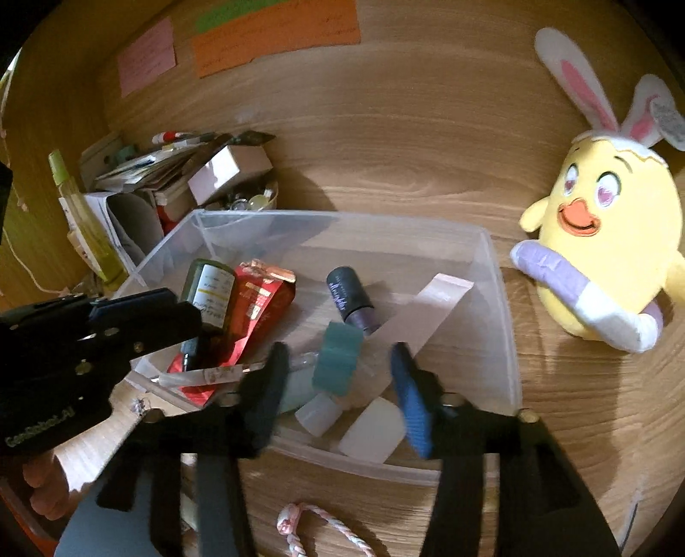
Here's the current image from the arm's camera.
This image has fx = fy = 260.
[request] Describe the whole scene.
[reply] A black two-fingered gripper reaches towards a clear plastic bin holding a few small items, including a bottle and a red packet. A yellow plush with bunny ears sits to the right, and papers and other clutter are piled at the back left. The surfaces around them have a wood-grain look, with coloured paper notes on the back wall.
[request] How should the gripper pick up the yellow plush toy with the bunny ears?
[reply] Gently, by its soft body
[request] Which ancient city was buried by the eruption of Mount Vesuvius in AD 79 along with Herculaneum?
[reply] Pompeii
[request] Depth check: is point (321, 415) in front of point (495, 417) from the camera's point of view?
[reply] no
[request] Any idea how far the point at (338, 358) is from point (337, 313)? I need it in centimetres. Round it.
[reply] 8
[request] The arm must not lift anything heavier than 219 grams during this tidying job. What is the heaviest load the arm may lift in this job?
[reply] 219 grams
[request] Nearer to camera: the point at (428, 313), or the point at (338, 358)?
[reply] point at (338, 358)
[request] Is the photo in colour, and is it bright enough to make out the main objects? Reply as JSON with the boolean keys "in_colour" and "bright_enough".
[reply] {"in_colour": true, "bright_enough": true}
